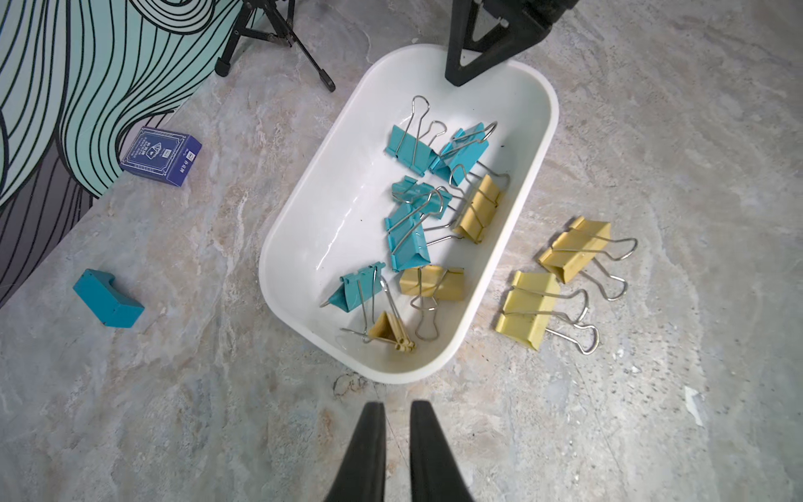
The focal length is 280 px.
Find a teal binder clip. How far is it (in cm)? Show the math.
Position in the image: (355, 290)
Edge pixels: (345, 275), (364, 301)
Span in the image = sqrt((364 - 345)^2 + (301 - 275)^2) = 32 px
Real span ≈ 2.6 cm
Distance from the camera = focal length * real span / span in the image = 280 * 2.6 / 32 = 22.8 cm
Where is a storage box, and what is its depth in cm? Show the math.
Position in the image: (163, 152)
Edge pixels: (154, 179), (167, 131)
Span in the image = sqrt((167 - 154)^2 + (179 - 131)^2) = 50 px
Real span ≈ 6.3 cm
Distance from the camera = focal length * real span / span in the image = 280 * 6.3 / 50 = 35.3 cm
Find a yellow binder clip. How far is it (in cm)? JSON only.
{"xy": [533, 295], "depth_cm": 21.0}
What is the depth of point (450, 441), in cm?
21.1
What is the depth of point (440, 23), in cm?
34.3
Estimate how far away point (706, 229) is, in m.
0.216
